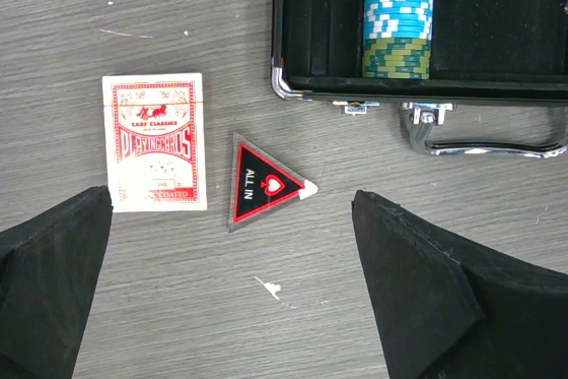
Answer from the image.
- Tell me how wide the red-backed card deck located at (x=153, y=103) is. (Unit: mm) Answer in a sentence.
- The estimated width of the red-backed card deck located at (x=153, y=103) is 64 millimetres.
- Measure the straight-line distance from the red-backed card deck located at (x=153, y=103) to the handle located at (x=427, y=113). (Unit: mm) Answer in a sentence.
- As the crow flies, the red-backed card deck located at (x=153, y=103) to the handle located at (x=427, y=113) is 173 millimetres.
